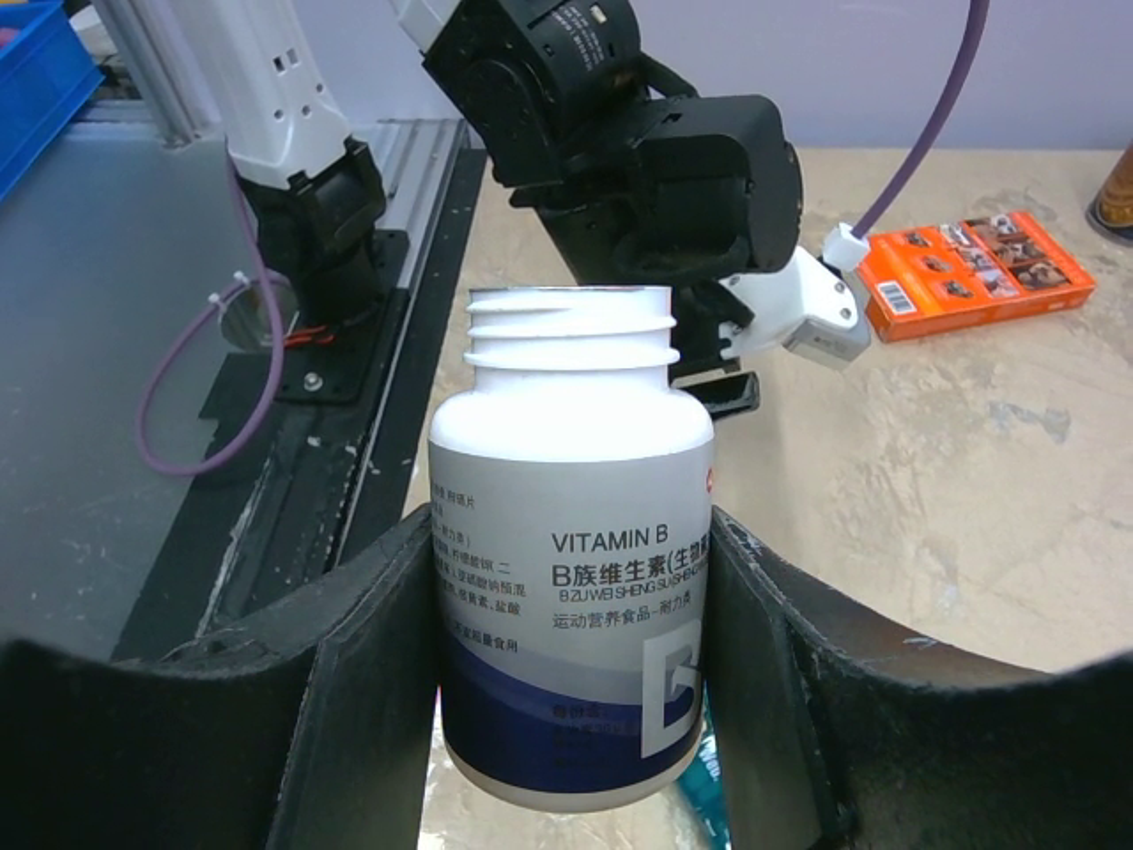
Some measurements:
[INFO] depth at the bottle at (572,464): 101 millimetres
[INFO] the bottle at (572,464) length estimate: 82 millimetres
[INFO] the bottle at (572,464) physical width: 45 millimetres
